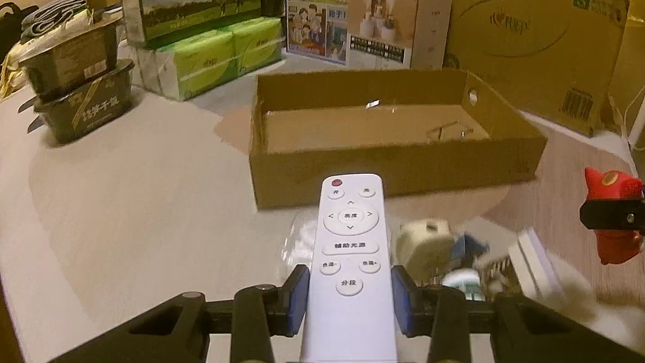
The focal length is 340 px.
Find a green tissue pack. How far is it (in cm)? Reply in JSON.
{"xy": [178, 70], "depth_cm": 48.0}
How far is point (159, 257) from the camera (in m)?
0.270
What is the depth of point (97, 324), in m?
0.205
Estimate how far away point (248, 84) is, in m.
0.573
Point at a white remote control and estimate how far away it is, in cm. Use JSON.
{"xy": [351, 310], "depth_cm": 12.4}
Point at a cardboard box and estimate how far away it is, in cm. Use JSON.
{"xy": [423, 129], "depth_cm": 46.8}
